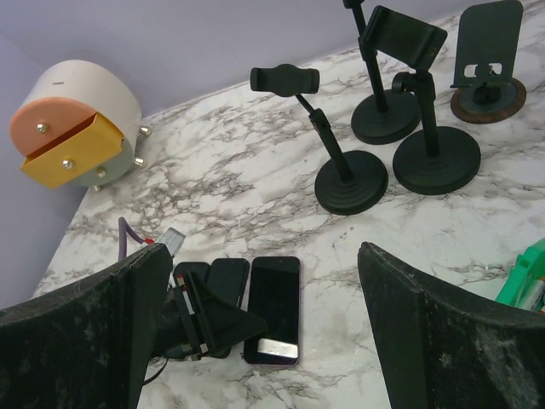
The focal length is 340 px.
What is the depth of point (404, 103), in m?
0.53
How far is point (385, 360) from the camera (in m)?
0.11
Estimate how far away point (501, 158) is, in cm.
43.1
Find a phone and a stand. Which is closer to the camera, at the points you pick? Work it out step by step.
Phone: at (275, 276), depth ≈ 48.0 cm
Stand: at (387, 115), depth ≈ 53.5 cm
Comparison: 48.0 < 53.5
Answer: phone
